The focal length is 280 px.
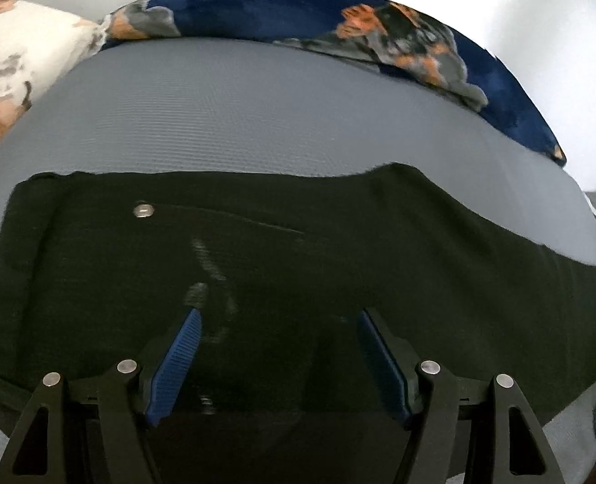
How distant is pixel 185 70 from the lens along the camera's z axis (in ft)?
0.927

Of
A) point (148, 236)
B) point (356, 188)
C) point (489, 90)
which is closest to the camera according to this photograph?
point (148, 236)

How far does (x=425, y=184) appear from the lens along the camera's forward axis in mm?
210

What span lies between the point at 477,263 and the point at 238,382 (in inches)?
7.95

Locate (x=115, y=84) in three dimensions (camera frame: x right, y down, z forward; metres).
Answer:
(-0.223, -0.198, 0.252)

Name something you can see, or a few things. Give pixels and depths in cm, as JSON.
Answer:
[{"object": "bed", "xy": [209, 125], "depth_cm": 23.6}]

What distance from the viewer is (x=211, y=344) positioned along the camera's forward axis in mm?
124

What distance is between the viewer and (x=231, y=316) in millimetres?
133

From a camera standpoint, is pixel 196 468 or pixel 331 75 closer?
pixel 196 468

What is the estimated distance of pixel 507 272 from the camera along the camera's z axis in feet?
0.683

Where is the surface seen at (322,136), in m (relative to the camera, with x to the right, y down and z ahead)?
(0.024, -0.102, 0.256)

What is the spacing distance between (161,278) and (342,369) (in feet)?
0.342

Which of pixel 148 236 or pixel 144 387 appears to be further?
pixel 148 236

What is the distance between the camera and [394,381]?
0.244ft

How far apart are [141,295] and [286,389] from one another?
0.086m

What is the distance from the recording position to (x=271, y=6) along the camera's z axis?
0.968ft

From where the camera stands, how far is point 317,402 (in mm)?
118

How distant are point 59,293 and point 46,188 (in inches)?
2.99
